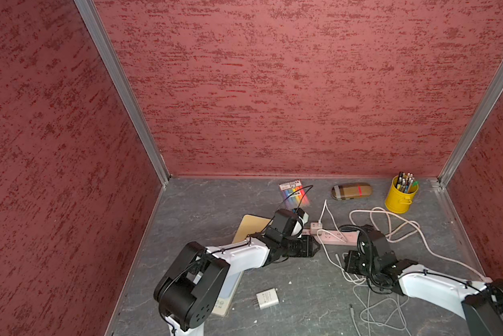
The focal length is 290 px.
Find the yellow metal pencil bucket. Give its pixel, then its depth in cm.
(397, 201), 107.0 cm
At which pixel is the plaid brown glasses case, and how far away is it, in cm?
(339, 192), 114.4 cm
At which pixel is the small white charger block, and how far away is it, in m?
(268, 298), 0.882 m
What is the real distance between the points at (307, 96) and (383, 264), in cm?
59.3
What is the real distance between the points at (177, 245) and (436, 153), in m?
1.054
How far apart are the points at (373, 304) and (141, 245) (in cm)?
84.2
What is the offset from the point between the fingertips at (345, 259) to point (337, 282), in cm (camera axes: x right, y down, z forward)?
-2.3, 7.4, 1.1
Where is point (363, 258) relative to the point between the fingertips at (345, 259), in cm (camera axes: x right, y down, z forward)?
2.9, -2.7, -12.0
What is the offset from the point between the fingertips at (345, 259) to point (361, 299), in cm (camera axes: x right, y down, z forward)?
4.6, 11.7, -3.0
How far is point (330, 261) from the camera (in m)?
0.986
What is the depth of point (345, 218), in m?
1.111
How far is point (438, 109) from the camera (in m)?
1.018
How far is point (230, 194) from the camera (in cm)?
118.2
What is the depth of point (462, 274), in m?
0.964
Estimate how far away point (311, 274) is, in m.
0.961
